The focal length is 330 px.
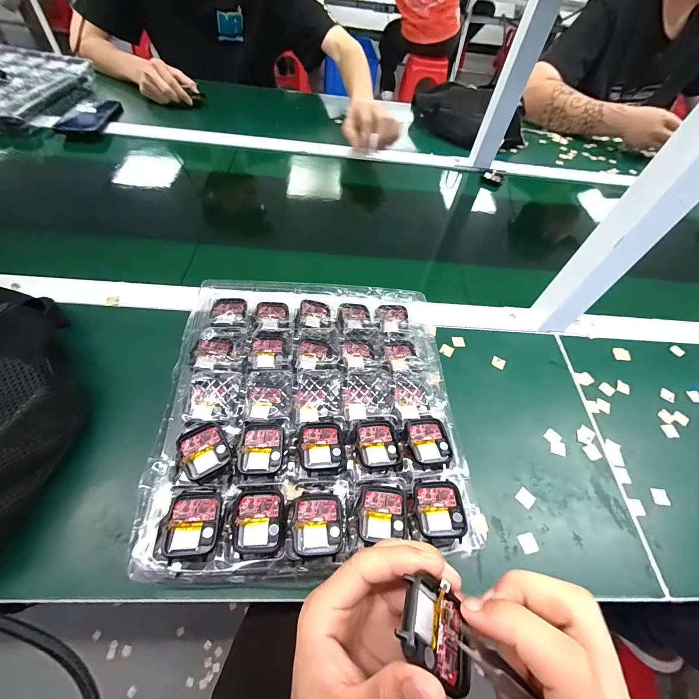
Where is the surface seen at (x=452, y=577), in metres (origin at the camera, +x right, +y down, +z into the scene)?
(0.054, 0.120, 0.173)

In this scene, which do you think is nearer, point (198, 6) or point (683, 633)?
point (683, 633)

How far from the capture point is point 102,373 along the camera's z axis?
0.357 m

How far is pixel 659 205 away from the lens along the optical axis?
0.996 feet

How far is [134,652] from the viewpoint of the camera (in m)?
0.742

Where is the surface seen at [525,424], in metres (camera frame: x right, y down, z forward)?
(0.205, 0.088, 0.381)

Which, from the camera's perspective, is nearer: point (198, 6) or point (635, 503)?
point (635, 503)

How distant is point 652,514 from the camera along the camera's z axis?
1.105 feet

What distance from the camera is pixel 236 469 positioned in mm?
274

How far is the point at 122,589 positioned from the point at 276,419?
0.179m

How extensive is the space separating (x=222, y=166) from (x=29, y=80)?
500mm

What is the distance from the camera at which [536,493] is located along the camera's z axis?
0.339 m

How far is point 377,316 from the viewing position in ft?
1.303

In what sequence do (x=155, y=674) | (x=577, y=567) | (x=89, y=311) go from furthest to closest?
1. (x=155, y=674)
2. (x=89, y=311)
3. (x=577, y=567)

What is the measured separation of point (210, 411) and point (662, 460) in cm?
50.0

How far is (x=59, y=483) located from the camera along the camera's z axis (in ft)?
0.963

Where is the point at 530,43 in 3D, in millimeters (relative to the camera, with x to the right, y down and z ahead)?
(302, -510, 545)

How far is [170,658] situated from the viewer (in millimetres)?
747

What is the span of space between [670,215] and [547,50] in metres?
0.874

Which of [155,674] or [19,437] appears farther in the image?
[155,674]

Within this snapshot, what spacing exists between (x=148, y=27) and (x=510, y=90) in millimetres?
942

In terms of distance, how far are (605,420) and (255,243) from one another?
1.066m

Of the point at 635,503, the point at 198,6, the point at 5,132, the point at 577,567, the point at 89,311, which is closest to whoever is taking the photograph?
the point at 577,567
